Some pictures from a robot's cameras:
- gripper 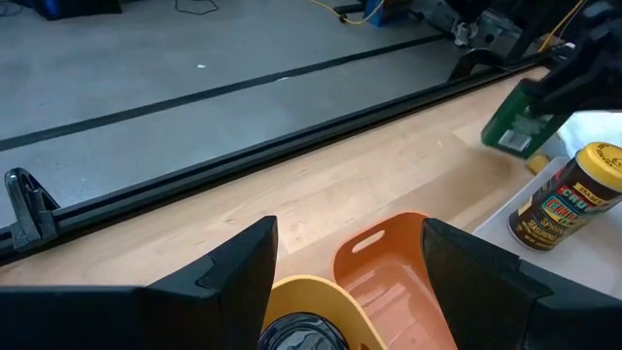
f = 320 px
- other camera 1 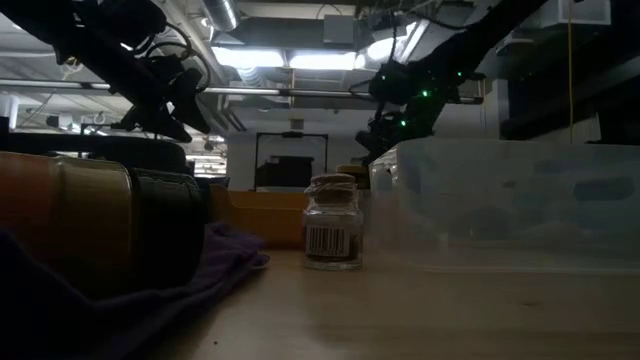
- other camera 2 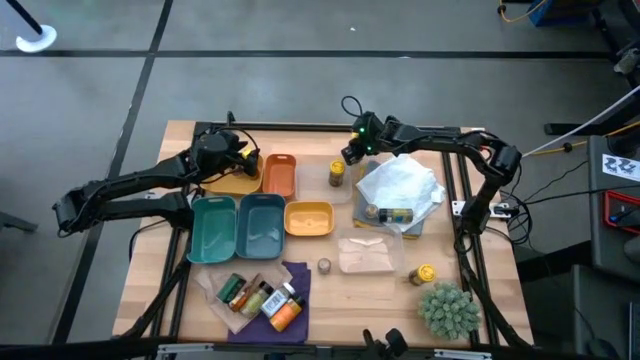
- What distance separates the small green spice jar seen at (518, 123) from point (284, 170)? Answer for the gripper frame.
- 26.1 cm.
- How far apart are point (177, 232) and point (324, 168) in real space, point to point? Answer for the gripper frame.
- 16.3 cm.
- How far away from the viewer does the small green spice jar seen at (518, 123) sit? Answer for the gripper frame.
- 34.1 cm.
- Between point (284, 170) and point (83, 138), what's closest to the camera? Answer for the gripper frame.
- Point (284, 170).
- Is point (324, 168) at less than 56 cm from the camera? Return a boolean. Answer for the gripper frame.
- True
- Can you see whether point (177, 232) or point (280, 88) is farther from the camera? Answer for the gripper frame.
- Point (280, 88).
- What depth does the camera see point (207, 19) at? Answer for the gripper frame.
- 235.2 cm.
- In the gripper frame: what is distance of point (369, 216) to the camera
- 32.0 cm.
